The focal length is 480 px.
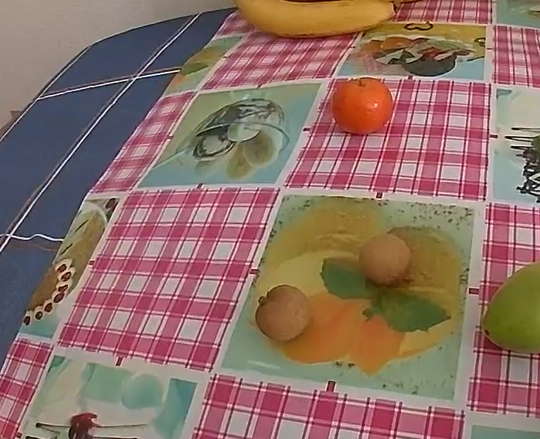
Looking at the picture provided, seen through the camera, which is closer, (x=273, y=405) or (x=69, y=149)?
(x=273, y=405)

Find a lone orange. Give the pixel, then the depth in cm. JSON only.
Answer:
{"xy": [361, 103], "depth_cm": 29.4}

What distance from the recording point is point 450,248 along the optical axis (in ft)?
0.765

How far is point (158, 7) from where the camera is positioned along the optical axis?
2.004 ft

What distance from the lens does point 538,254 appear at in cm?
21.5

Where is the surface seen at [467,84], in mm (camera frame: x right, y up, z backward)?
(139, 107, -325)

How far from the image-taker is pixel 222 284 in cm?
26.3

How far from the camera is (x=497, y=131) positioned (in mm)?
286

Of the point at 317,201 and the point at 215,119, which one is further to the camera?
the point at 215,119

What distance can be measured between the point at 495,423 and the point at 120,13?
0.688m

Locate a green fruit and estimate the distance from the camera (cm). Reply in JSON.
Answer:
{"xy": [539, 306], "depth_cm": 16.4}

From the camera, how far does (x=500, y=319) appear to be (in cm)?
17.2

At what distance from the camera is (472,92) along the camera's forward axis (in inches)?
12.51

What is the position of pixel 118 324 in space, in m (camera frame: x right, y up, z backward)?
(-0.091, -0.057, -0.268)

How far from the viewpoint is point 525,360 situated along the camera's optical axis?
0.181 meters

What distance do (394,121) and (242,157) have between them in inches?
4.22

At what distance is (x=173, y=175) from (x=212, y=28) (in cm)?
27.8

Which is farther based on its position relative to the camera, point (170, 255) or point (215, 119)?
point (215, 119)

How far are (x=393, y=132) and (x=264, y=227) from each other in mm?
110
